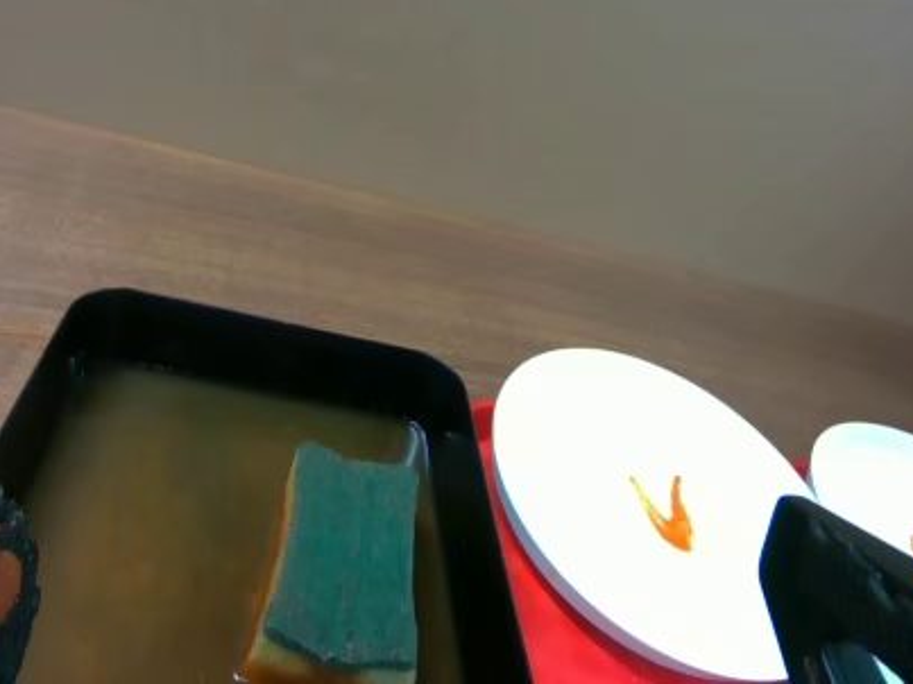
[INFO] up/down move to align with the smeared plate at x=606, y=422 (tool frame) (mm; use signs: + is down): 178
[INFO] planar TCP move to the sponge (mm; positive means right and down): (-20, 137)
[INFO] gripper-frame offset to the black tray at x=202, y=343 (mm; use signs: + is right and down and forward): (-93, 109, 228)
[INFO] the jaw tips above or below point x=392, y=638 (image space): above
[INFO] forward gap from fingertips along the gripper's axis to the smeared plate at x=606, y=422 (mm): 259
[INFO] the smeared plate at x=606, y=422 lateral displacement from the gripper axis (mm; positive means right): 113
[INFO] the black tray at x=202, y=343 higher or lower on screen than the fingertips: higher
